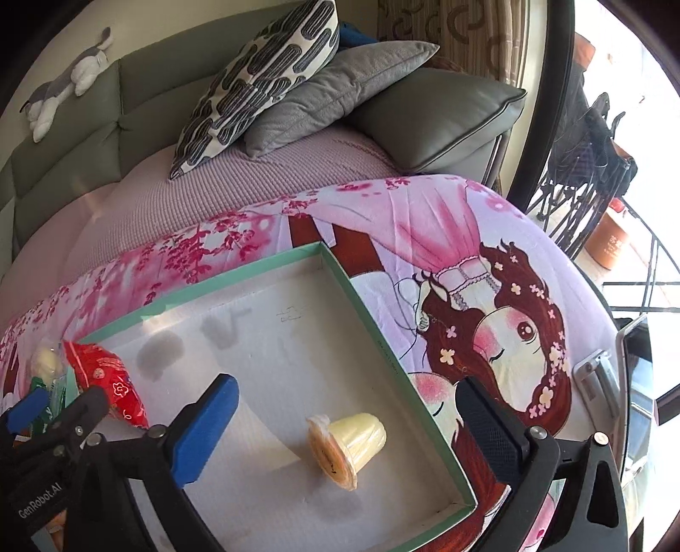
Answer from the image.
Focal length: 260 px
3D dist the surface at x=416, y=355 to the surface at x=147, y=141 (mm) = 979
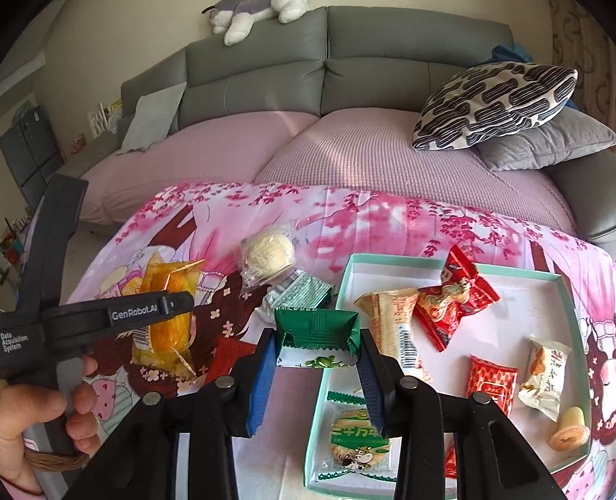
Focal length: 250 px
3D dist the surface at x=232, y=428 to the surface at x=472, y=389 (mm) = 209
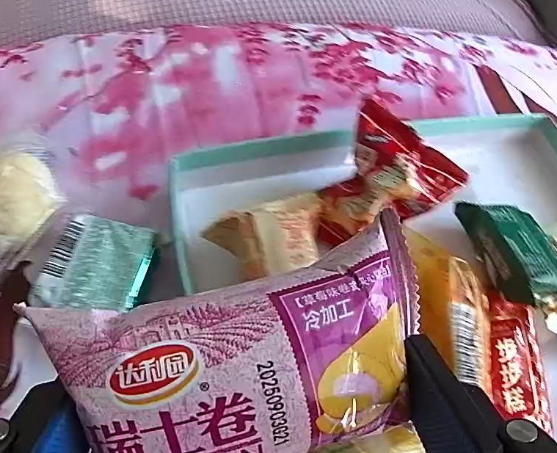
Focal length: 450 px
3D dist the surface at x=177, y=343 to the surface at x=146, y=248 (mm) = 135
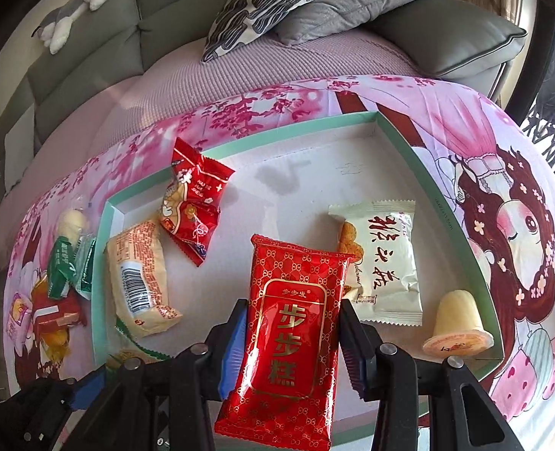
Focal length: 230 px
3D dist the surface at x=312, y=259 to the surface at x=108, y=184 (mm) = 310
